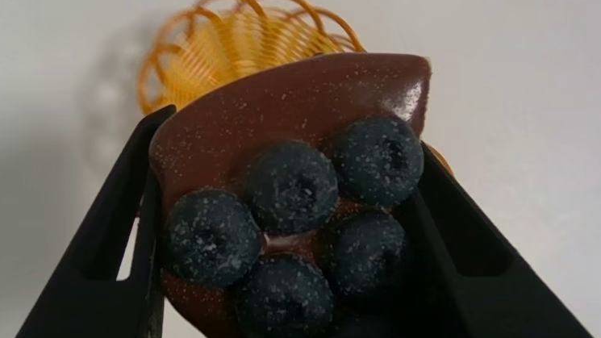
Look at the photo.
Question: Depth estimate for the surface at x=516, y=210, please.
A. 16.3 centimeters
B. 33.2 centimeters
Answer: B. 33.2 centimeters

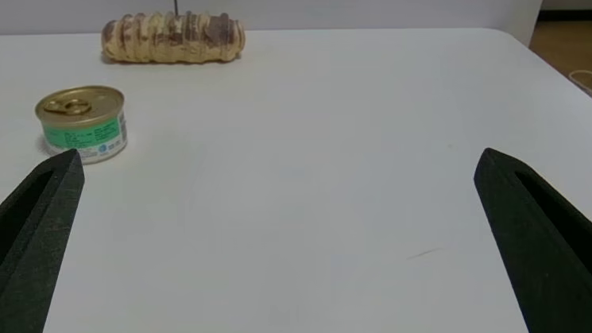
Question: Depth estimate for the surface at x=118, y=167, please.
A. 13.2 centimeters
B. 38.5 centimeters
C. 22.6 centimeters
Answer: B. 38.5 centimeters

